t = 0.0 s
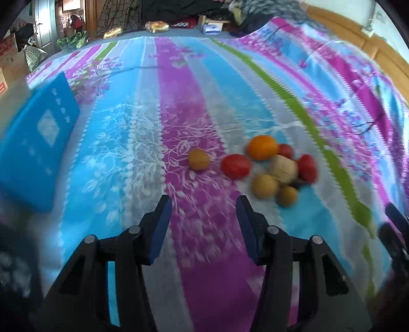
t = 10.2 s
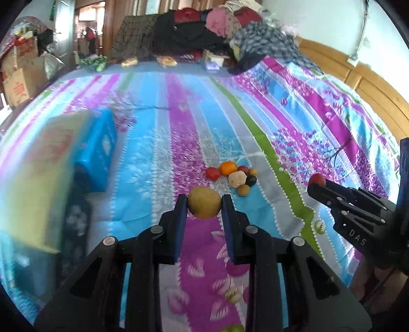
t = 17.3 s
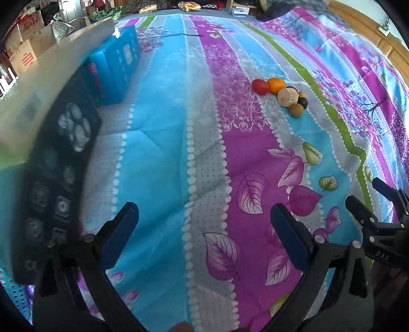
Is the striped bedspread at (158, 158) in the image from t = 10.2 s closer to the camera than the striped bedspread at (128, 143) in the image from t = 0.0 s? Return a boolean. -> False
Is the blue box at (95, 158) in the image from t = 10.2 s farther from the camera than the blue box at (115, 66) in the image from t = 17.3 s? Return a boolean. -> True
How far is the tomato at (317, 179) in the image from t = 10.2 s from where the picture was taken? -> 15.2 centimetres.
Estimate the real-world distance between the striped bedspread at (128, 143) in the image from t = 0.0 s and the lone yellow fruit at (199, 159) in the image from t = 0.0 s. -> 8.6 centimetres.
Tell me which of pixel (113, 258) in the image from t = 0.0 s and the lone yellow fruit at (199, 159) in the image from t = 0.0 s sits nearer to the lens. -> Pixel (113, 258) in the image from t = 0.0 s.
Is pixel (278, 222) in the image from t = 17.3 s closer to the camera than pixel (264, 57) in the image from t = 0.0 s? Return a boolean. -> True
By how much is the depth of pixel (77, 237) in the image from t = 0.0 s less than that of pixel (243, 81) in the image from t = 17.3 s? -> 14.4 centimetres.
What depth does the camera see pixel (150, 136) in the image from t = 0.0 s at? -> 18.0 centimetres.
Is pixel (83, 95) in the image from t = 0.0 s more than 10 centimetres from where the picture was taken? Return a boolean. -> True
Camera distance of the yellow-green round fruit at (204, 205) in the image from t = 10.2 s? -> 10.7 centimetres.
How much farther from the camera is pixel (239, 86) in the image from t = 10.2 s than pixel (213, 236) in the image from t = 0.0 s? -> 66.2 centimetres.
